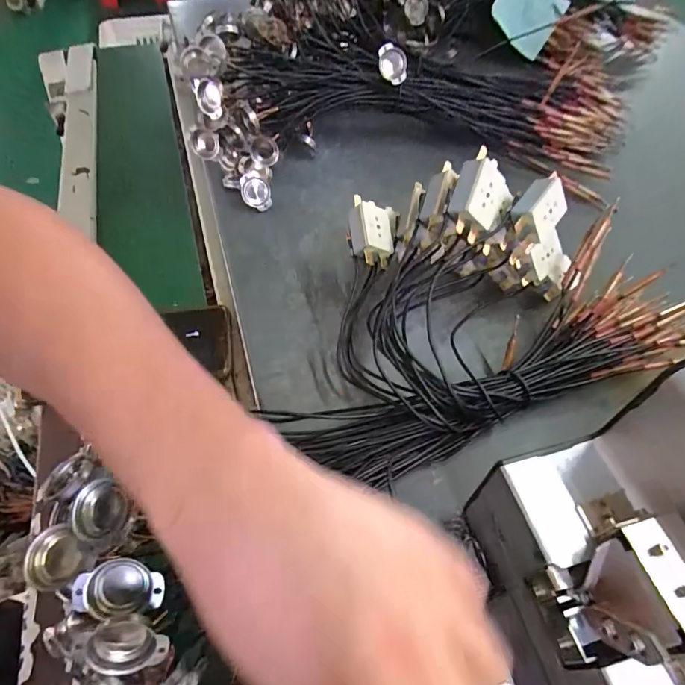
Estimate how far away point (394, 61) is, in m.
0.465
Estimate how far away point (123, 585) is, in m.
0.199
